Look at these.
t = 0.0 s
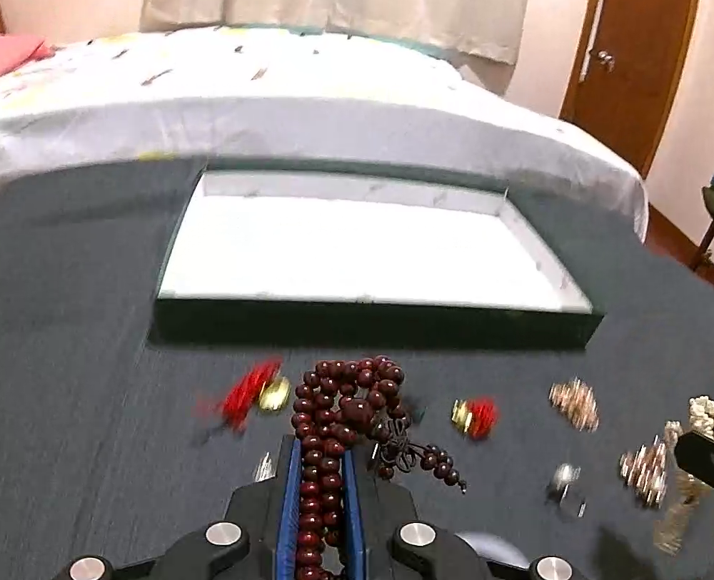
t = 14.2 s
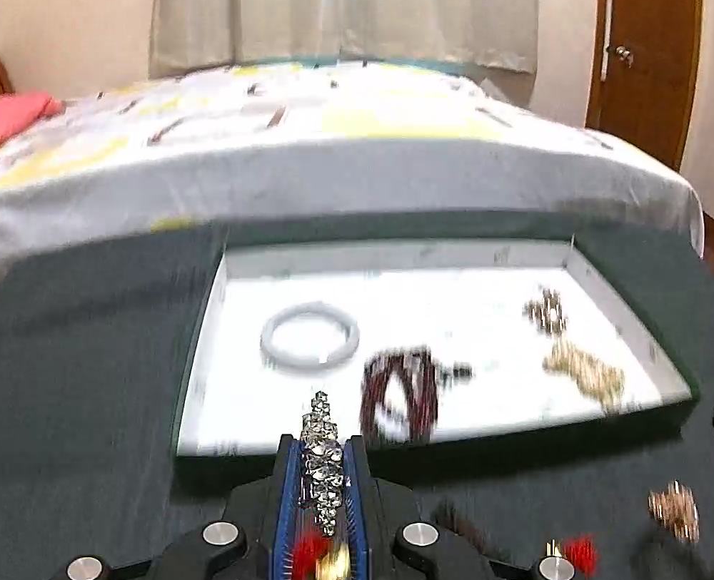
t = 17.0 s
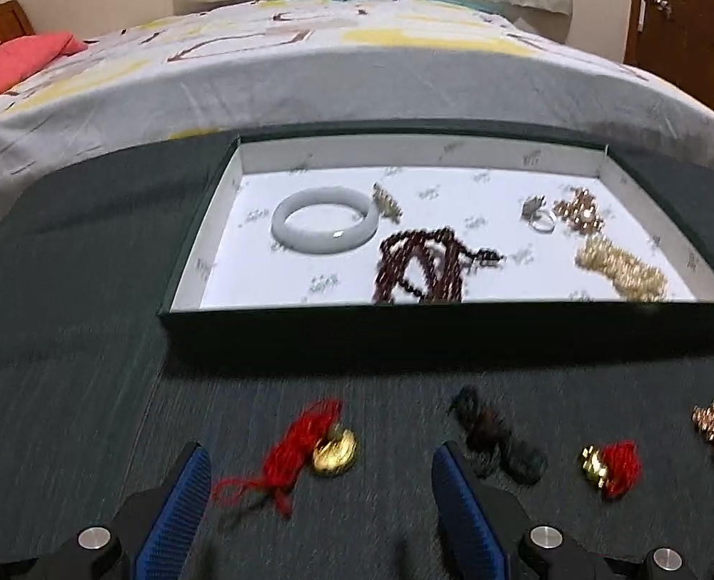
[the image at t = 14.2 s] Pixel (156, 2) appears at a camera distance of 1425mm.
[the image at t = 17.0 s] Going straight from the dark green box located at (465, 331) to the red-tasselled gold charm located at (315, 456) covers 84mm.
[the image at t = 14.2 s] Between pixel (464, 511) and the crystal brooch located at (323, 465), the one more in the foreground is the crystal brooch located at (323, 465).
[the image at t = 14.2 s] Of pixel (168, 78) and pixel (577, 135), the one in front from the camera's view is pixel (577, 135).
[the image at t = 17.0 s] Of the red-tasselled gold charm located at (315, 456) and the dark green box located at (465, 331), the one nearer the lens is the red-tasselled gold charm.
